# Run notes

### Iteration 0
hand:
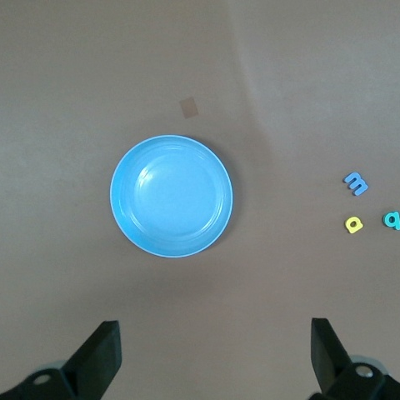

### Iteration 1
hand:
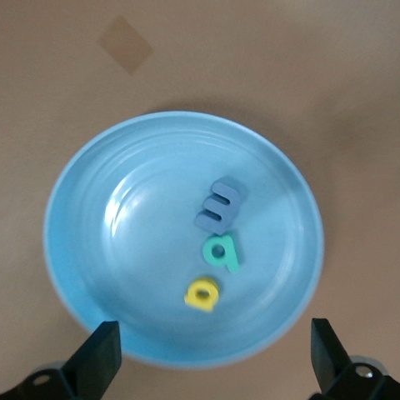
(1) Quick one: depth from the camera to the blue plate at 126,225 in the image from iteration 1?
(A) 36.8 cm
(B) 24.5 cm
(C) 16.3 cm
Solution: B
